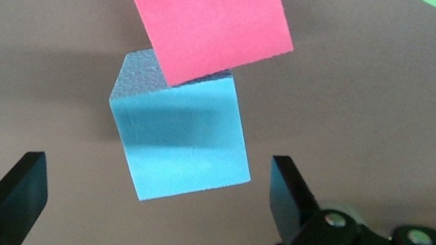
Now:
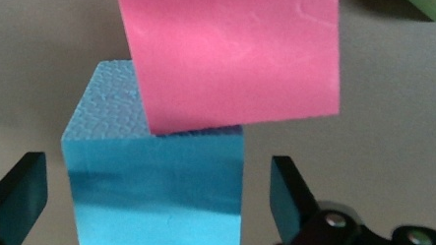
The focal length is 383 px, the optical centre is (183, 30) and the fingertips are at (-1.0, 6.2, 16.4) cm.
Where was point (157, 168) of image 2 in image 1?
[177, 111]
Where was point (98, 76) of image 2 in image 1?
[127, 62]
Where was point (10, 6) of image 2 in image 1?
[59, 26]
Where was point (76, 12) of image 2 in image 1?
[107, 22]
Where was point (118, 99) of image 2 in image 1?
[144, 73]
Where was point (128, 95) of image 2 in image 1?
[150, 70]
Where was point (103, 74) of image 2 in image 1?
[131, 60]
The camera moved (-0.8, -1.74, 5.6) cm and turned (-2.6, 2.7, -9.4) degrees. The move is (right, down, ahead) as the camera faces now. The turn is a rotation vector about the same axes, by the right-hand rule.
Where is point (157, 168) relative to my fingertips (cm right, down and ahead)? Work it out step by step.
Match in image 1: (177, 111)
Lens distortion: small
Corrected for the turn = (177, 111) rotated by (2.6, -2.7, 9.4) degrees = (147, 90)
Shift in y = 90 − 168 = -78 px
Pixels from centre = 90 − 30 = 60 px
Depth = (focal length × move down − pixels from centre × move ahead) / shift = (383 × (-1.74) − 60 × 5.6) / (-78) = (-666.42 − 336) / (-78) = -1002.42 / (-78) = 12.9 cm
Right of the camera = (x − centre x) × depth / focal length = (157 − 183) × 12.9 / 383 = -0.9 cm
Down from the camera = (y − centre y) × depth / focal length = (168 − 30) × 12.9 / 383 = 4.6 cm
Offset = (right, down, depth) − fingertips = (-0.9, 4.6, 12.9) − (-1.0, 6.2, 16.4) = (0.1, -1.6, -3.5) cm
Between the fingers? no
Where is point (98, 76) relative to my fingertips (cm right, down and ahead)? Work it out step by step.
Match in image 1: (127, 62)
Lens distortion: small
Corrected for the turn = (127, 62) rotated by (2.6, -2.7, 9.4) degrees = (106, 34)
Shift in y = 34 − 76 = -42 px
Pixels from centre = 34 − 30 = 4 px
Depth = (focal length × move down − pixels from centre × move ahead) / shift = (383 × (-1.74) − 4 × 5.6) / (-42) = (-666.42 − 22.4) / (-42) = -688.82 / (-42) = 16.4 cm
Right of the camera = (x − centre x) × depth / focal length = (98 − 183) × 16.4 / 383 = -3.6 cm
Down from the camera = (y − centre y) × depth / focal length = (76 − 30) × 16.4 / 383 = 2.0 cm
Offset = (right, down, depth) − fingertips = (-3.6, 2.0, 16.4) − (-1.0, 6.2, 16.4) = (-2.6, -4.2, 0.0) cm
Between the fingers? no
